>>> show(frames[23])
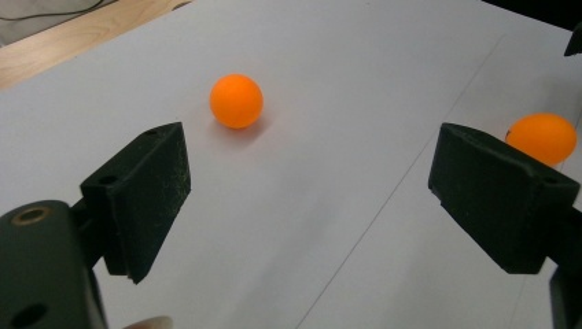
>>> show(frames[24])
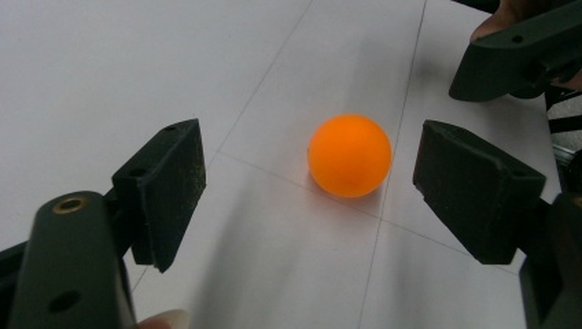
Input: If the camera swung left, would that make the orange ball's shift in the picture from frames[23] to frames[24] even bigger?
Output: yes
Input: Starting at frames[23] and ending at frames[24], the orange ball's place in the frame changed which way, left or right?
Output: right
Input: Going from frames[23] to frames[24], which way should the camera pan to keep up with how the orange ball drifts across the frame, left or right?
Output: right
